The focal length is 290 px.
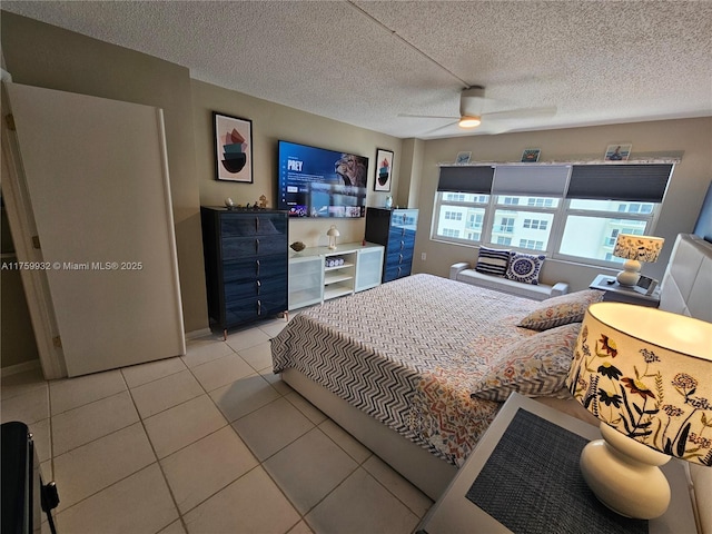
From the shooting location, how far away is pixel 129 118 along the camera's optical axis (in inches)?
77.5

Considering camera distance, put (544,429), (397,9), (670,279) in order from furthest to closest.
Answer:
1. (670,279)
2. (397,9)
3. (544,429)

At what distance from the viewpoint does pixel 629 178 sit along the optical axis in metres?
3.15

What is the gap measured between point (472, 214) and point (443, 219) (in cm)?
49

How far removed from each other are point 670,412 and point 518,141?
13.4 ft

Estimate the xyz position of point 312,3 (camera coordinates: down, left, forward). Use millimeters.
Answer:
(-1329, 222, 1440)

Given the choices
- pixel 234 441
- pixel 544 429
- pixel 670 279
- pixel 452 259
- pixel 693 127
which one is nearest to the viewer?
pixel 544 429

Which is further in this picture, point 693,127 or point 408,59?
point 693,127

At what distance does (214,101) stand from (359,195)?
83.9 inches

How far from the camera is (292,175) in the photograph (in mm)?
3377

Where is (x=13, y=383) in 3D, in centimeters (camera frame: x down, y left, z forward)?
(84, 246, 205)

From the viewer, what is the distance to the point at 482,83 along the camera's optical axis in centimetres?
225

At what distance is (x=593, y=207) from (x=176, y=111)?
4.56 metres

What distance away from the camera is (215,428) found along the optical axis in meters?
1.81

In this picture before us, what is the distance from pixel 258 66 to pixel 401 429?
2688 mm

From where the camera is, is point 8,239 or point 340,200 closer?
point 8,239

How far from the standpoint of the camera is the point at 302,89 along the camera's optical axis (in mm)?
2654

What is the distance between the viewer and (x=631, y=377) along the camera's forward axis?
1.98 ft

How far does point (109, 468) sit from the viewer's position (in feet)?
4.99

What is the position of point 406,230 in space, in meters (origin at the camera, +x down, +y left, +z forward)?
(-0.58, -0.82, 4.60)

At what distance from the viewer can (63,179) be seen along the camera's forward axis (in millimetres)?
1854

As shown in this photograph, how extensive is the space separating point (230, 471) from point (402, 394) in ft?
3.36

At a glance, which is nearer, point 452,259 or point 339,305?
point 339,305
